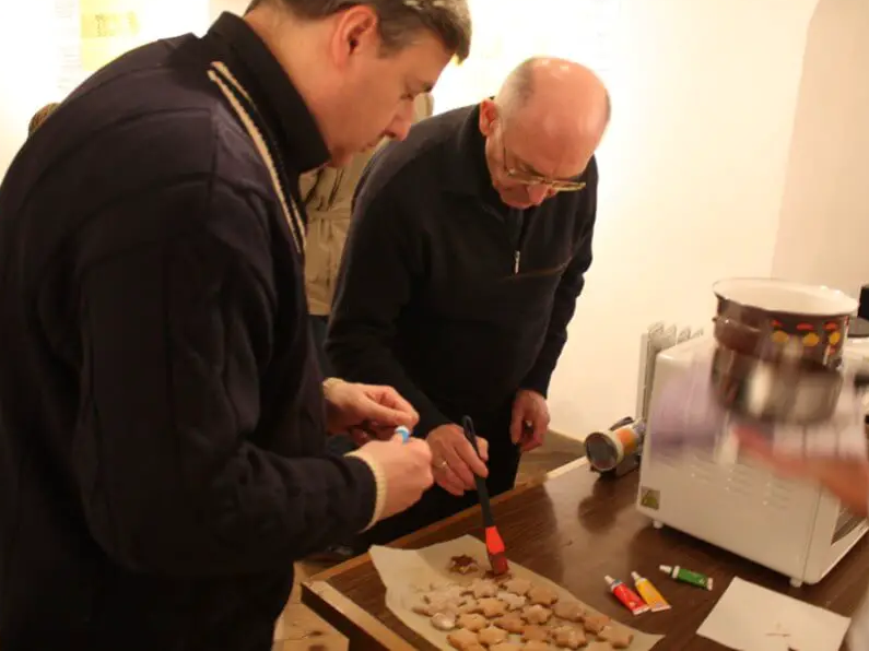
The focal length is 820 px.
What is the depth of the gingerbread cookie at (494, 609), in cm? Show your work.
Endpoints: (477, 607), (507, 607)
Actual size ≈ 4.1 cm
Size in pixels = 507 - 477 = 30 px
Depth = focal length * actual size / size in pixels = 820 * 4.1 / 30 = 112.1 cm
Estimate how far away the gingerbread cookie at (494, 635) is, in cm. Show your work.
Endpoints: (477, 636), (507, 636)
Actual size ≈ 3.8 cm
Size in pixels = 507 - 477 = 30 px
Depth = focal length * actual size / size in pixels = 820 * 3.8 / 30 = 103.9 cm
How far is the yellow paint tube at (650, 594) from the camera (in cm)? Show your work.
Endpoints: (632, 571), (662, 611)
Actual size ≈ 7.0 cm
Size in pixels = sqrt((662 - 632)^2 + (611 - 571)^2) = 50 px
Depth = focal length * actual size / size in pixels = 820 * 7.0 / 50 = 114.8 cm
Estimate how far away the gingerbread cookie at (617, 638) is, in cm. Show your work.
Endpoints: (599, 632), (631, 643)
Actual size ≈ 4.3 cm
Size in pixels = sqrt((631 - 599)^2 + (643 - 632)^2) = 34 px
Depth = focal length * actual size / size in pixels = 820 * 4.3 / 34 = 103.7 cm
